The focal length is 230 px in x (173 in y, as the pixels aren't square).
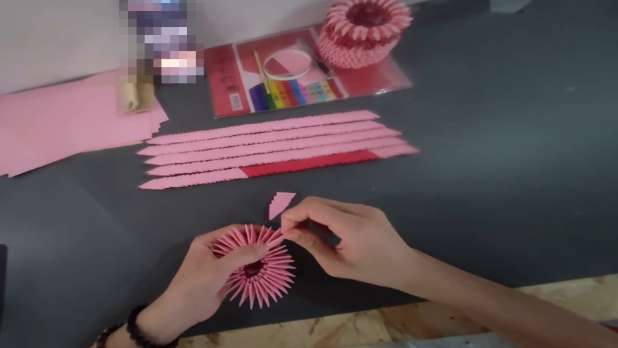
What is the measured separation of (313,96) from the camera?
38.2cm

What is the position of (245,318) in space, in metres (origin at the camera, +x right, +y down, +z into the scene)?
(-0.071, 0.221, 0.259)

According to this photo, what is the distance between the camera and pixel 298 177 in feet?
1.076

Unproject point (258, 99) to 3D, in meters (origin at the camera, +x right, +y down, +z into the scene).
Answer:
(-0.078, -0.159, 0.364)

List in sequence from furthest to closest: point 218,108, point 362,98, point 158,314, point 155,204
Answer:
point 362,98 → point 218,108 → point 155,204 → point 158,314

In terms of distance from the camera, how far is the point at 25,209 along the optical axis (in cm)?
23.6

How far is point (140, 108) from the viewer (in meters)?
0.316

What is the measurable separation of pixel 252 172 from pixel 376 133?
188 millimetres

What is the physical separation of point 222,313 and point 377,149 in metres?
0.336

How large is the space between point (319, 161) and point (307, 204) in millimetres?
138

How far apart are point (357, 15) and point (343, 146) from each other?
27.4 centimetres

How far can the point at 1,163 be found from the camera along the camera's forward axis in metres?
0.240

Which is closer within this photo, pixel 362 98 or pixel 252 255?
pixel 252 255

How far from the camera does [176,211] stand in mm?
280

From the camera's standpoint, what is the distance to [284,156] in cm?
33.4

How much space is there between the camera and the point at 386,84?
0.412m

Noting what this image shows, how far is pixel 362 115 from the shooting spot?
385 millimetres

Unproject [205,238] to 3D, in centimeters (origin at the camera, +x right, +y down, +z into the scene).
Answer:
(-11.0, 9.6, 23.3)

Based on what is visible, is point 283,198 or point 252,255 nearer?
point 252,255

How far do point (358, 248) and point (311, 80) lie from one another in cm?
33.6

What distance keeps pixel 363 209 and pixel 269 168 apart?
148mm

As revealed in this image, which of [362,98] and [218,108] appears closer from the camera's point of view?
[218,108]

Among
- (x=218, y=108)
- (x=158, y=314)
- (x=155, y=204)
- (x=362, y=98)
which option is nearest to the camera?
(x=158, y=314)
